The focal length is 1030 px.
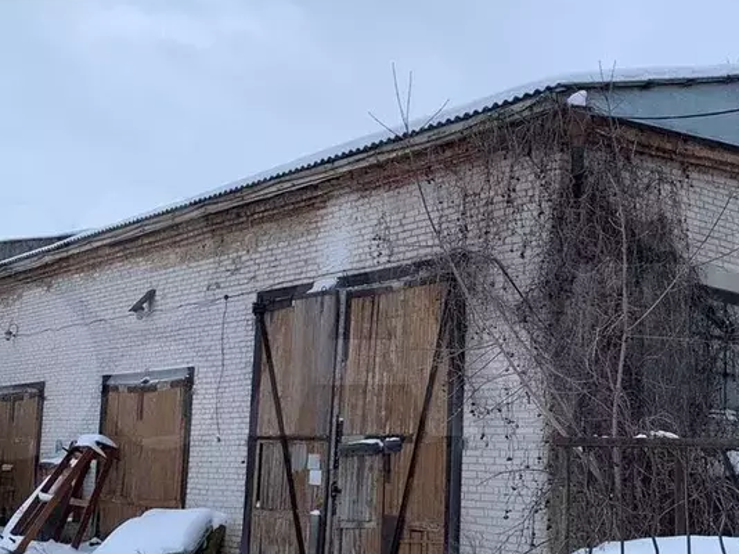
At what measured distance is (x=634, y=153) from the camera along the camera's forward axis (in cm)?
885

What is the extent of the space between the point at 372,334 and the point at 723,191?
11.9 ft

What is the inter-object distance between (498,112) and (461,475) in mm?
3174

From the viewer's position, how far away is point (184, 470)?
1277cm

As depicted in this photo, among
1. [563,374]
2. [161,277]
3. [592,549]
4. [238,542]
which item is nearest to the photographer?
[592,549]

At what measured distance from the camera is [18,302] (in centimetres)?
1802

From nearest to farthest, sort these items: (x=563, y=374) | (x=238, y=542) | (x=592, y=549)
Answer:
(x=592, y=549), (x=563, y=374), (x=238, y=542)

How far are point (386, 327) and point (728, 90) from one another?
13.6ft

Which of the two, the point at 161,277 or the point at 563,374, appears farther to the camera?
the point at 161,277

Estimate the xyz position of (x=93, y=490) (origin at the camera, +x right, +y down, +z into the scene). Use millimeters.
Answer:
(-3599, 2811, 13715)

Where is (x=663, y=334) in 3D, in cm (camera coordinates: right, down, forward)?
(246, 48, 839)

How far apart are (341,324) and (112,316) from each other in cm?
552

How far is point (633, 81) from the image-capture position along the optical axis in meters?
9.09

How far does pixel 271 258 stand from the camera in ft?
39.0

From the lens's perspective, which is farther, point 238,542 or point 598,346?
point 238,542

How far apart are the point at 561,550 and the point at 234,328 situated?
24.6 feet

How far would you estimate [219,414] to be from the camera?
12.3 metres

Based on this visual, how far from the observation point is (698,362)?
8.70m

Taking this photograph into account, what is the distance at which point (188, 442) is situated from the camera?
1279 cm

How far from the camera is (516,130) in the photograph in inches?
349

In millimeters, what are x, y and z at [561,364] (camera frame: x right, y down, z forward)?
(1547, 708, 8155)

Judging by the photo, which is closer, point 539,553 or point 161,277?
point 539,553

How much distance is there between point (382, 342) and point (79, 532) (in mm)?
5766
